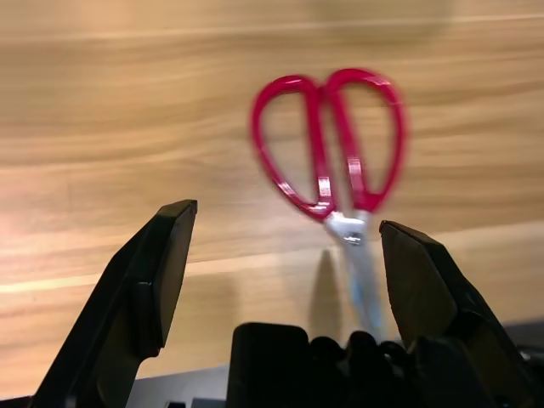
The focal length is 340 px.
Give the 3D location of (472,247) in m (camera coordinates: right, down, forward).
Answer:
(0.112, 0.021, 0.179)

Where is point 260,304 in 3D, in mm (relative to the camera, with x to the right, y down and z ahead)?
(-4, 50, 172)

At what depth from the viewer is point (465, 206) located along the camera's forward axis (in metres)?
0.18

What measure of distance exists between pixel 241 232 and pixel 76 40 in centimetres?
15.4

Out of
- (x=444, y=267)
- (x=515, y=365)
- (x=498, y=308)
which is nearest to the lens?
(x=515, y=365)

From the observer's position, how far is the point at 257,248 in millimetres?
178

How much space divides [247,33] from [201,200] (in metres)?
0.11

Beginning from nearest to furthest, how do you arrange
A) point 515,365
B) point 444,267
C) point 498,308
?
point 515,365
point 444,267
point 498,308

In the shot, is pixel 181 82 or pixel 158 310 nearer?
pixel 158 310

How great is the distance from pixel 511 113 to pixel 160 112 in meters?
0.21

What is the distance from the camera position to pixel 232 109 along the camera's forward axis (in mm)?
192

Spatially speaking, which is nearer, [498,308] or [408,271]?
[408,271]

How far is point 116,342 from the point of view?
0.226 ft

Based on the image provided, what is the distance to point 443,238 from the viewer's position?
7.09 inches

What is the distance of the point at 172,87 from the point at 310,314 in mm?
150

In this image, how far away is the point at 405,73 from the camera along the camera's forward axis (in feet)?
0.65

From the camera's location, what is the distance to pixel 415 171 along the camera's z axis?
0.615 ft

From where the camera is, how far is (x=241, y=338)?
6.3cm

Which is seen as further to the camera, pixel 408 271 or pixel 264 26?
pixel 264 26

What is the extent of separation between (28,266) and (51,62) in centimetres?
11.9

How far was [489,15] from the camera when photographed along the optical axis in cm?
20.8

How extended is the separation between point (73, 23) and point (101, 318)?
0.681ft

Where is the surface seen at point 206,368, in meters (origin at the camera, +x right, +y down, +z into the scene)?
(-0.030, 0.079, 0.165)
